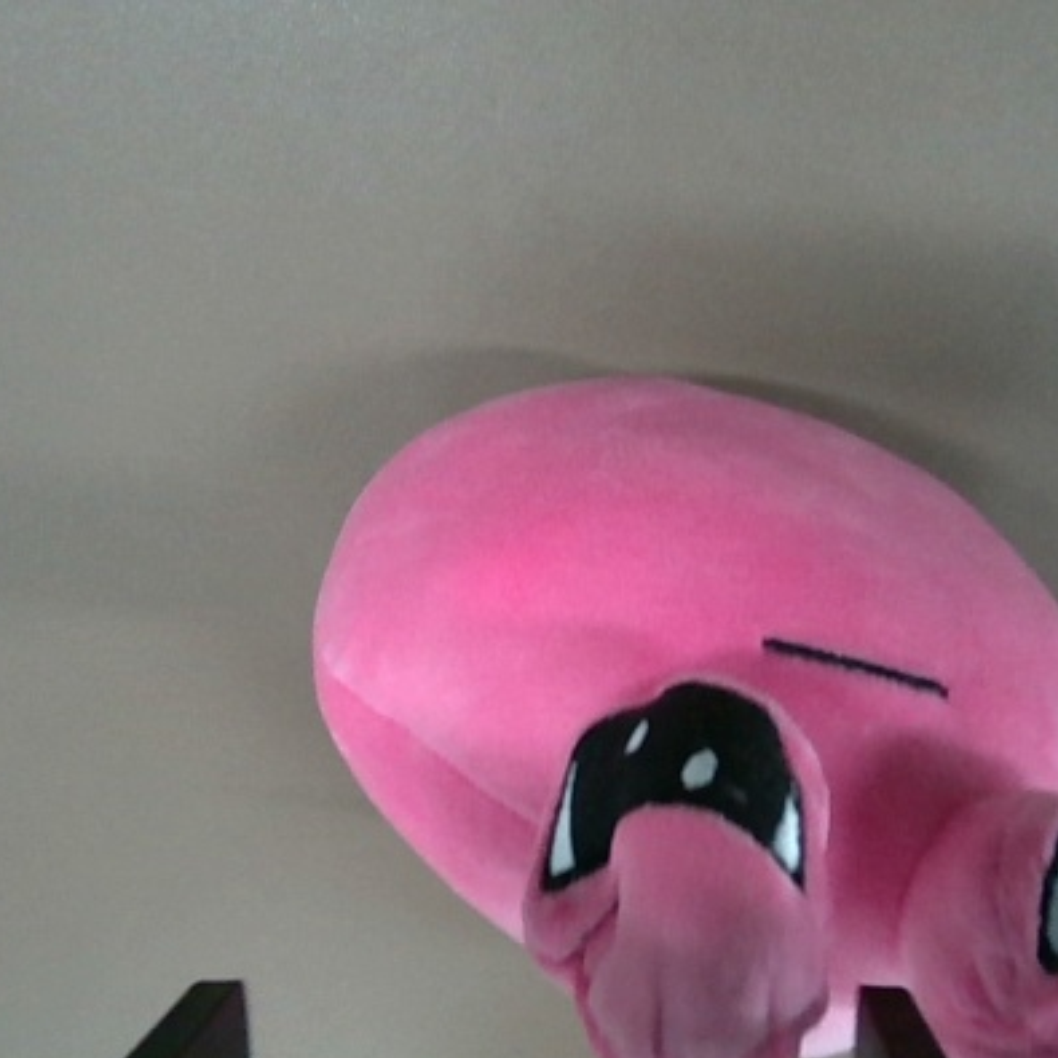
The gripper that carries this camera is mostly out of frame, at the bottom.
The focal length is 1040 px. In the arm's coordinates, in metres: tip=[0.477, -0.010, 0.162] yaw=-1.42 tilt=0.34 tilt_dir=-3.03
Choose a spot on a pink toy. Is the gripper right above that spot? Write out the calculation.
Pink toy: at (662, 603)
Going straight down, the gripper lands at: (586, 631)
Error right in the image ≈ 0.019 m
Error up in the image ≈ 0.058 m
Image right, in the arm's axes = (cos(yaw), sin(yaw)) = (cos(-1.42), sin(-1.42)) = (0.150, -0.989)
Image up, in the arm's axes = (-sin(yaw), cos(yaw)) = (0.989, 0.150)
Move = error right × image right + error up × image up = 0.019 × (0.150, -0.989) + 0.058 × (0.989, 0.150) = (0.060, -0.010) m
Goal = tip + move = (0.477, -0.010) + (0.060, -0.010) = (0.537, -0.020) m
Length of the move = √(0.060² + (-0.010)²) = 0.061 m
Lined up (within 0.02 m)? 0.061 ≥ 0.02, so no
